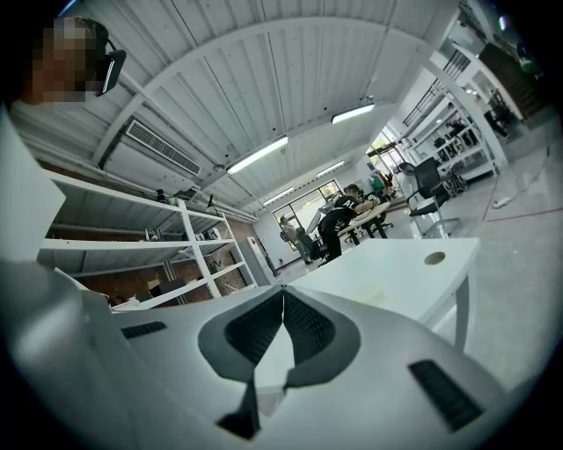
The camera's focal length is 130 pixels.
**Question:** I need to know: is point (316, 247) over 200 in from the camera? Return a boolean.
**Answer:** false

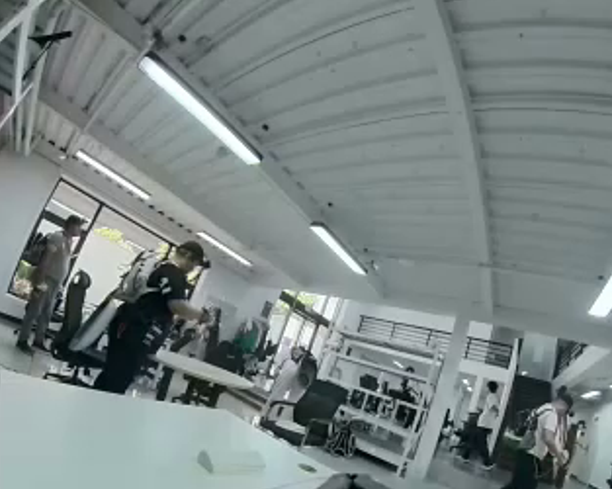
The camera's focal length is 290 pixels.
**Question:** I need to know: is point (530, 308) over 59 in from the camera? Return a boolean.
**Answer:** true

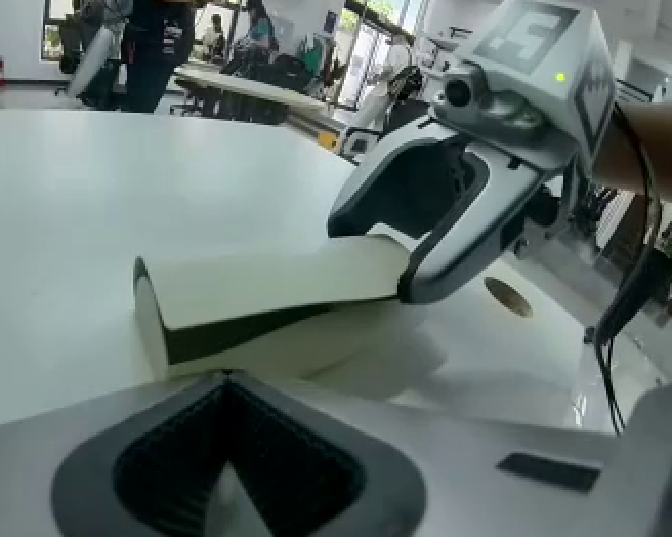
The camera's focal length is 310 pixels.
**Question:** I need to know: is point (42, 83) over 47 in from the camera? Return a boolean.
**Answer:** true

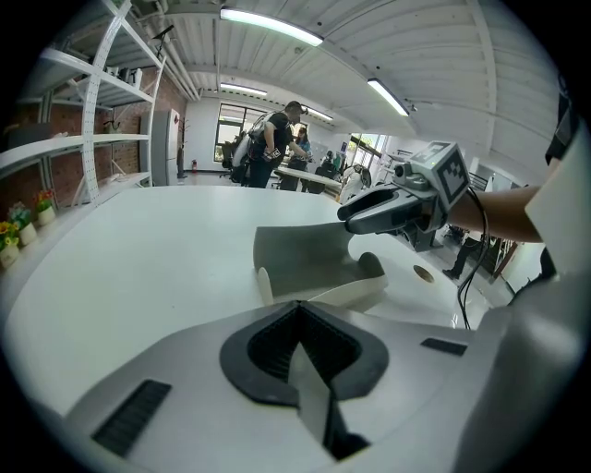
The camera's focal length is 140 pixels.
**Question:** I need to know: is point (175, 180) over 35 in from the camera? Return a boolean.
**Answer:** true

